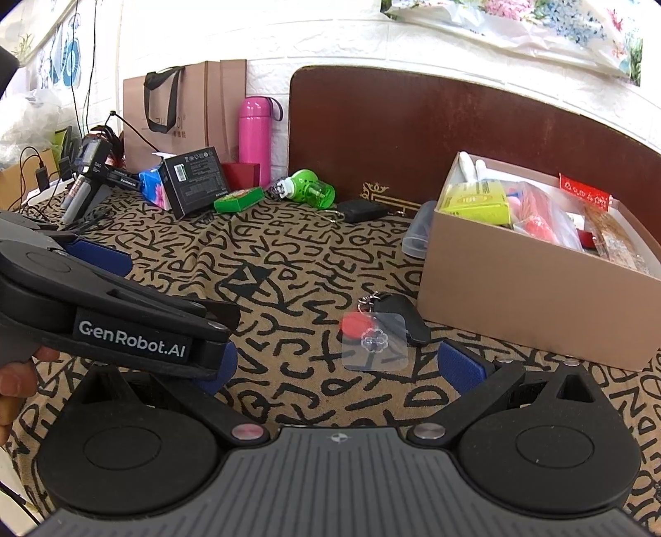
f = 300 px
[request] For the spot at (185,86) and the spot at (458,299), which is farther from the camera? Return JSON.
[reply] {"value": "spot at (185,86)"}
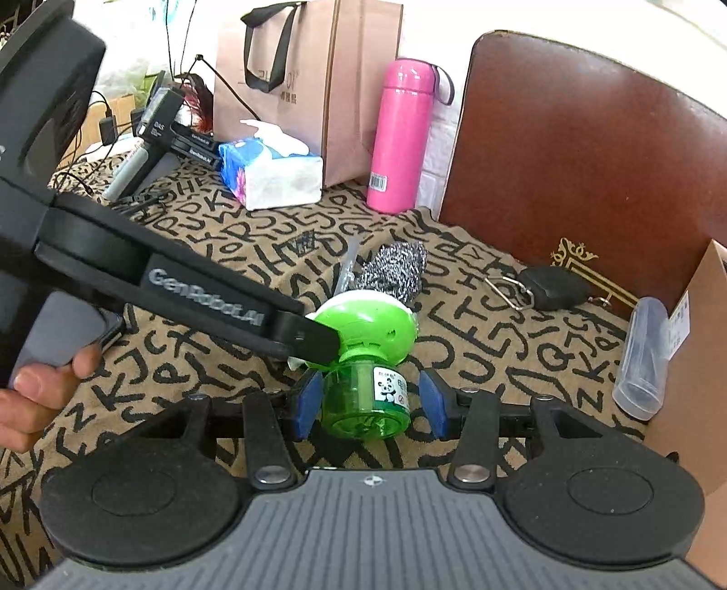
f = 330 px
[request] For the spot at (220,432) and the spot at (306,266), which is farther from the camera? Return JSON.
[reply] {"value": "spot at (306,266)"}
